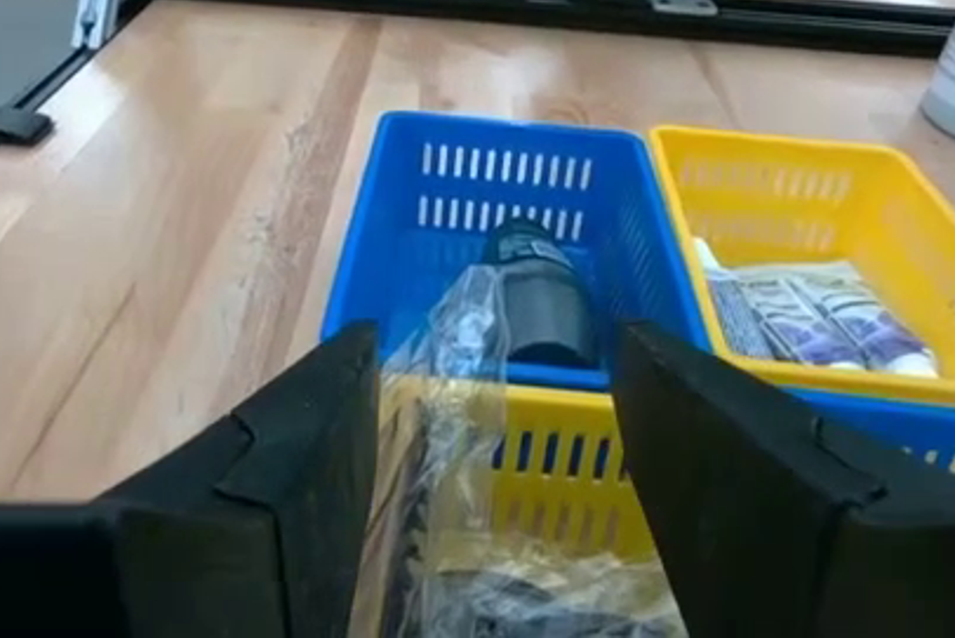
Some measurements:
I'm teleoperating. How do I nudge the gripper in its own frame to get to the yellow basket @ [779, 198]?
15.0 centimetres to the right / 5.6 centimetres down / 22.6 centimetres forward
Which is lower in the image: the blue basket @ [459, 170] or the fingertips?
the fingertips
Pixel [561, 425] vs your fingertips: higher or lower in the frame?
lower
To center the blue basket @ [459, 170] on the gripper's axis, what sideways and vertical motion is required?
0.7 centimetres to the right / 4.4 centimetres down
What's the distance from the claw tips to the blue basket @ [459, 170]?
23.4 centimetres
